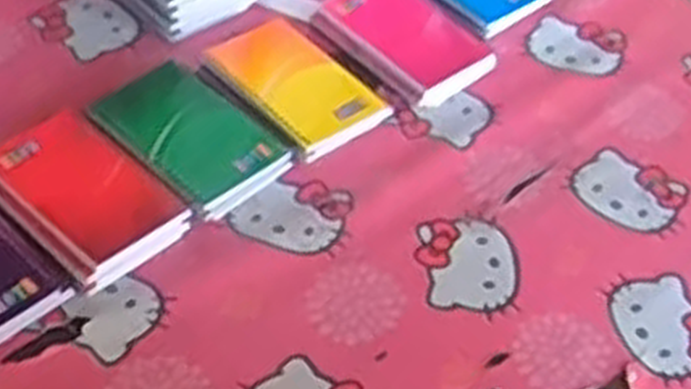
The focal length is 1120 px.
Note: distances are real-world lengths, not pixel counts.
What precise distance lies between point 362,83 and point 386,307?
0.690 feet

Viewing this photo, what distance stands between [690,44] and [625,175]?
196 millimetres

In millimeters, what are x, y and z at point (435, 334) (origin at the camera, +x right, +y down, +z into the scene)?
(59, 93, 739)

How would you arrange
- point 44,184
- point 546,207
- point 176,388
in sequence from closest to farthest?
point 176,388 < point 44,184 < point 546,207

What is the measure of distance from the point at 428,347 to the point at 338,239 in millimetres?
107

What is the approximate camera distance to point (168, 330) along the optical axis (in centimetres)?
71.8

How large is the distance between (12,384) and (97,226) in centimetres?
12.1

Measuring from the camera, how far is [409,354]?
2.381 feet

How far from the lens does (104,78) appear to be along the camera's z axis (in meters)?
0.887

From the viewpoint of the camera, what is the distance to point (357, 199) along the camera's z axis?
811mm

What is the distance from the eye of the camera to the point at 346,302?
0.750 m

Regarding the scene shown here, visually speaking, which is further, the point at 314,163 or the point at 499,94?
the point at 499,94

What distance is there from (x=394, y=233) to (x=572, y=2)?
0.335m

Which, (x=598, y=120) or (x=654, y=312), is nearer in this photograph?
(x=654, y=312)

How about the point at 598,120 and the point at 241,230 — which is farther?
the point at 598,120

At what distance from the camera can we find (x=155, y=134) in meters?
0.806

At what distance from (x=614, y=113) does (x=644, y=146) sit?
0.043 m

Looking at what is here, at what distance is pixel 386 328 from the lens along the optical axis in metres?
0.738

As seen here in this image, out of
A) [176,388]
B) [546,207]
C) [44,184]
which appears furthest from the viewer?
[546,207]

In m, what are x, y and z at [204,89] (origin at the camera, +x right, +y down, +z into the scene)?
(-0.107, -0.079, 0.844)

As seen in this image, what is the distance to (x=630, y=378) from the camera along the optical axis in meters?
0.735

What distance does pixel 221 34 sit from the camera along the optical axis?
36.90 inches

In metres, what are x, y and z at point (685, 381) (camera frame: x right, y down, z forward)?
(0.227, 0.125, 0.743)
